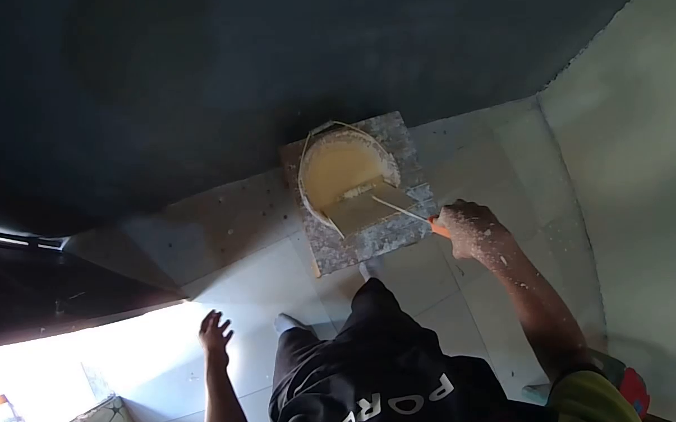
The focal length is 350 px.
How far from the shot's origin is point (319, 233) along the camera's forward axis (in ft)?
3.634

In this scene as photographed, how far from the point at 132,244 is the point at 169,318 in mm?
402

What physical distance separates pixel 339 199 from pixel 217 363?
22.03 inches

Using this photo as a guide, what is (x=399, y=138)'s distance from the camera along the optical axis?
1.158m

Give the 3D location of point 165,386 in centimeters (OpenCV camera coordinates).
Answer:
(-79.6, 85.5, 133.7)

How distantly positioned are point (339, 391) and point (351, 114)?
34.55 inches

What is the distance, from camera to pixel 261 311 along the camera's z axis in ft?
4.801

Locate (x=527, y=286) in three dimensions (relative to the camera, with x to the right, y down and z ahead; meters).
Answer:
(0.244, 0.098, 0.387)

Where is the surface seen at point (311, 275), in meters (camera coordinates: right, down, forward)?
(-0.113, 0.285, 1.494)

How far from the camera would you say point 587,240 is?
5.412 feet

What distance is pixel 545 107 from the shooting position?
5.375ft

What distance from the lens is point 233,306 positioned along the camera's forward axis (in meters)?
1.468

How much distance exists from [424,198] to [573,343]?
0.829m

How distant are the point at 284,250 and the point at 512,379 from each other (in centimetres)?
137.4

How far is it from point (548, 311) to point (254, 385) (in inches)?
54.71

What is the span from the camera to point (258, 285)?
4.910 ft

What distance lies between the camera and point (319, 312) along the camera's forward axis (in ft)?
4.880

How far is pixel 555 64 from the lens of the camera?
4.507 feet
